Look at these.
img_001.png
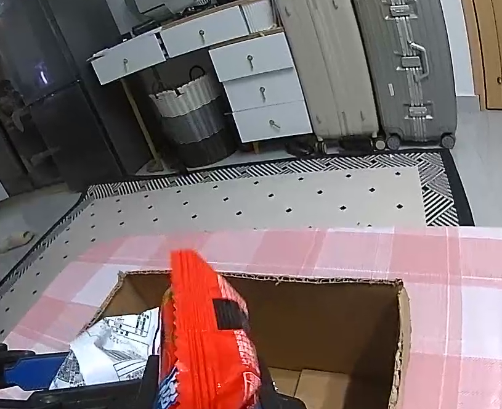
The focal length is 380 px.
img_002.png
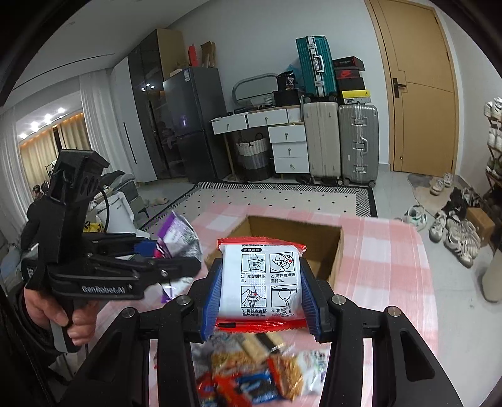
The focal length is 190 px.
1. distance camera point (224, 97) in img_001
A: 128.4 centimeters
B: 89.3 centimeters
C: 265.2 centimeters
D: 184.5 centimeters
D
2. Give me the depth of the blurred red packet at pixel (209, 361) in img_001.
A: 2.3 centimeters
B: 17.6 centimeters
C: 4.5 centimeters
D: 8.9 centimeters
D
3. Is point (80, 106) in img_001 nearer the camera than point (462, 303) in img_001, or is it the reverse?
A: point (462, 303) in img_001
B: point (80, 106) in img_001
A
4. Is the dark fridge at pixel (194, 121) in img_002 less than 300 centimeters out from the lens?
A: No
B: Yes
B
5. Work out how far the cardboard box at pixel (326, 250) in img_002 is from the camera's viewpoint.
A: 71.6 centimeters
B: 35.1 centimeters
B
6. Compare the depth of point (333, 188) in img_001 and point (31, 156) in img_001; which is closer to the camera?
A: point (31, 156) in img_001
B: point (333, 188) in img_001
B
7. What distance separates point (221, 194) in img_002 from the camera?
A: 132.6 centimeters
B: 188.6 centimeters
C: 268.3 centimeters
B
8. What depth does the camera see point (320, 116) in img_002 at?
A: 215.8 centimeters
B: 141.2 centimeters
B
